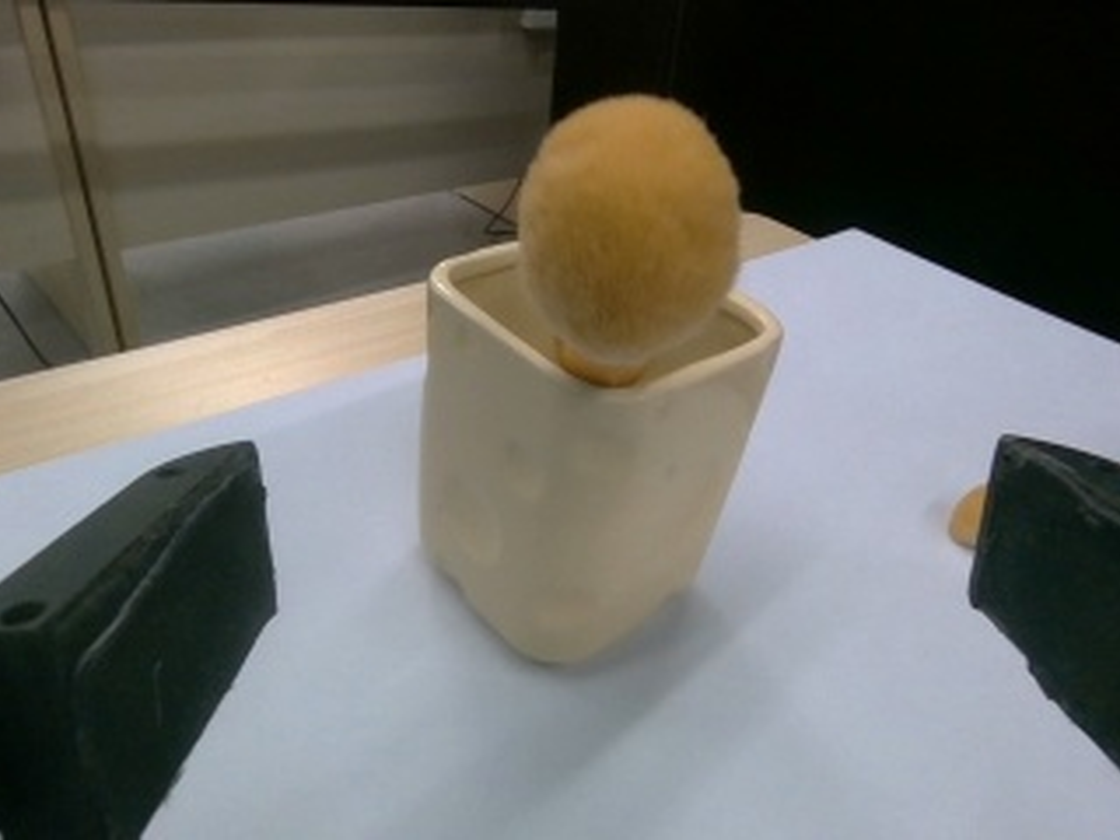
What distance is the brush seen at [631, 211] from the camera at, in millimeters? 121
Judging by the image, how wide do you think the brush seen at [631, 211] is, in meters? 0.038
